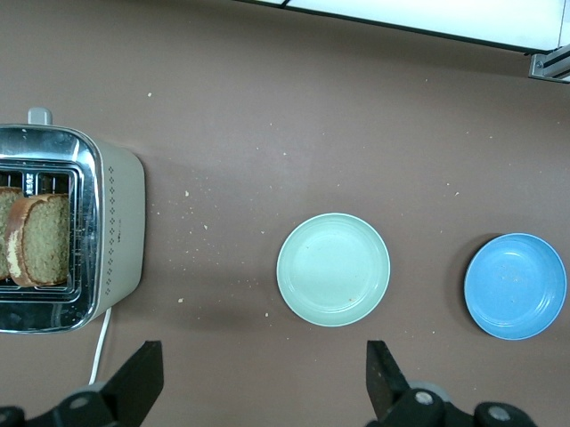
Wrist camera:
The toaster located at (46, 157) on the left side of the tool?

Yes.

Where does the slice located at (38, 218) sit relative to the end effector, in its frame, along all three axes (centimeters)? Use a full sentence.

For the jaws to reach the slice located at (38, 218), they need to travel 26.3 cm to the left, 4.2 cm up and 21.4 cm forward.

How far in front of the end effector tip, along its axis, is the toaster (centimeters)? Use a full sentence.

The along-axis distance from the fingertips to the toaster works out to 24.2 cm.

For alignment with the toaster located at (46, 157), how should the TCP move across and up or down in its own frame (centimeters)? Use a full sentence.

The in-plane displacement from the gripper axis to the toaster located at (46, 157) amounts to 27.0 cm to the left and 11.0 cm up.

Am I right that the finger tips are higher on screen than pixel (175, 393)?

Yes.

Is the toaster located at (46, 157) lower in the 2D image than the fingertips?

No.

